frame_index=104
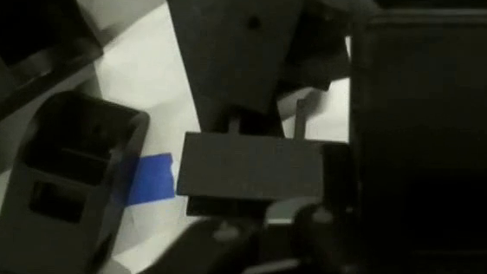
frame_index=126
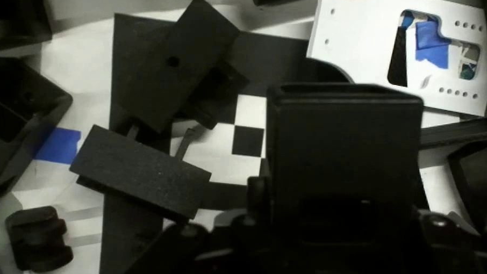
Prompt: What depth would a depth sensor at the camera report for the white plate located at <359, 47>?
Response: Close to 10.0 inches.

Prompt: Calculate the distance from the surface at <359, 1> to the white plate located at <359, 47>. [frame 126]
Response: About 1.1 inches apart.

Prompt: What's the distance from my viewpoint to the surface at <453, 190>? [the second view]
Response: Somewhere near 11.3 inches.

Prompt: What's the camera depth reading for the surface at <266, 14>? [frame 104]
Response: Maybe 11.3 inches.

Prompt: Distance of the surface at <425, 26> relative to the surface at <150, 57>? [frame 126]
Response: I'd say 7.2 inches.

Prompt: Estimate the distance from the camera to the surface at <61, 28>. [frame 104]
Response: Estimated at 12.7 inches.

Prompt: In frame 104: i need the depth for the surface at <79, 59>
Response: 12.4 inches.

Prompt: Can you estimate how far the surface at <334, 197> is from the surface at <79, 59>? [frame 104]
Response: I'd say 8.2 inches.

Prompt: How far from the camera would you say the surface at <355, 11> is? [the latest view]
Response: Maybe 9.8 inches.

